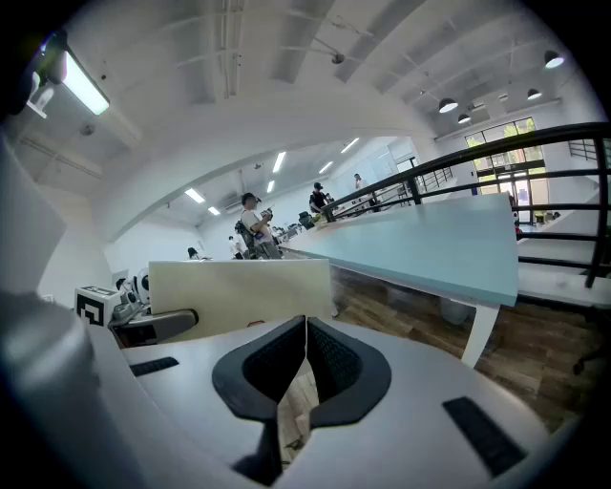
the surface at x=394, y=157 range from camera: 4.72 m
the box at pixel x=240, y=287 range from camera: 0.22 m
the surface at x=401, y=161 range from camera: 4.64 m
